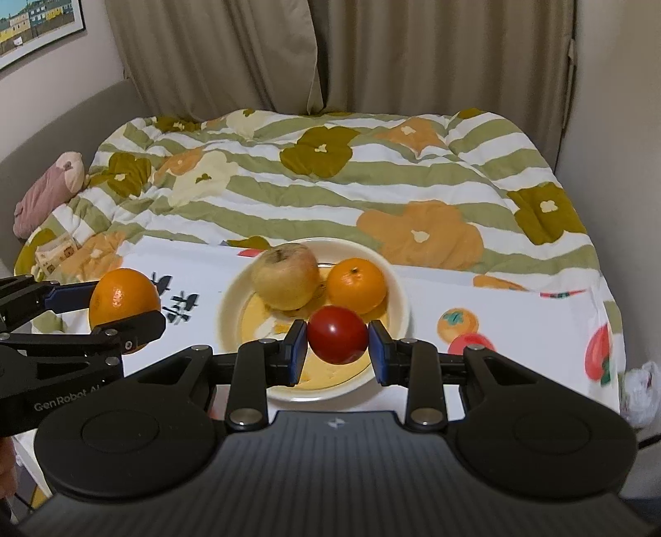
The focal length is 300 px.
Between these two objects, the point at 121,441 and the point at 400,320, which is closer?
the point at 121,441

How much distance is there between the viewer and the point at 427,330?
0.308 m

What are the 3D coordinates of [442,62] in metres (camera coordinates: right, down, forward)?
(0.430, -0.763, 0.997)

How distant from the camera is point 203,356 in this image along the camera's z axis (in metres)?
0.087

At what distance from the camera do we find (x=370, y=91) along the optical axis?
1152 mm

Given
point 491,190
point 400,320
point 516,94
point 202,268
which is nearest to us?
point 400,320

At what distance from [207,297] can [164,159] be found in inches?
39.19

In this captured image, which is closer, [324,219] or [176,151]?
[324,219]

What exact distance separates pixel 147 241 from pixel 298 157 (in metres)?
0.589

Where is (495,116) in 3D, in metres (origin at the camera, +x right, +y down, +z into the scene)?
(0.546, -0.467, 0.864)

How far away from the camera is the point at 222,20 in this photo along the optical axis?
975 mm

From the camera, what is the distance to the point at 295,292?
30.3cm

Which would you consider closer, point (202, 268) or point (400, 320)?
point (400, 320)

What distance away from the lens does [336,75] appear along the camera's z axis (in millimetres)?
1083

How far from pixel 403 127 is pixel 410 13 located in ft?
1.603

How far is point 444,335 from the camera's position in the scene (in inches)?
11.87

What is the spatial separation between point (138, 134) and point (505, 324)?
1.494 m

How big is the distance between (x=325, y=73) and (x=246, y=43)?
401 mm

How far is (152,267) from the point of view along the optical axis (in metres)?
0.418

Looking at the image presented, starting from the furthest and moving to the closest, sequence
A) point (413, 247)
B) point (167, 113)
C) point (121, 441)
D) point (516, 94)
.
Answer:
point (167, 113) > point (516, 94) > point (413, 247) > point (121, 441)

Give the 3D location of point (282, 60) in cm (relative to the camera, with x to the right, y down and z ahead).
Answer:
(-20.1, -75.4, 101.8)

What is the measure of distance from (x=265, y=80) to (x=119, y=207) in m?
0.790

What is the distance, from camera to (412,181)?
76.2cm
